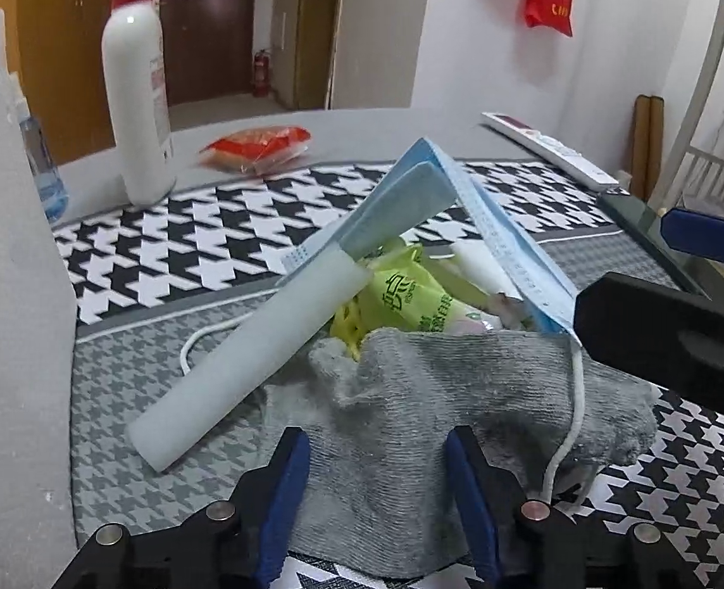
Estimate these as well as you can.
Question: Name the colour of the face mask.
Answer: Light blue.

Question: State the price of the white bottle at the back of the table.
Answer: Can't tell from the photo.

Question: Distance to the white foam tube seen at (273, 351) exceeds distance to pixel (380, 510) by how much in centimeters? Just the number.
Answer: 3.0

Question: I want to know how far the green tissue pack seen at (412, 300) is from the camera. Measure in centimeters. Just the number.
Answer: 13.3

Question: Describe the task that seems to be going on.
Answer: A gripper seems to be reaching for a pile of mixed items on a table, perhaps to pick up or sort them.

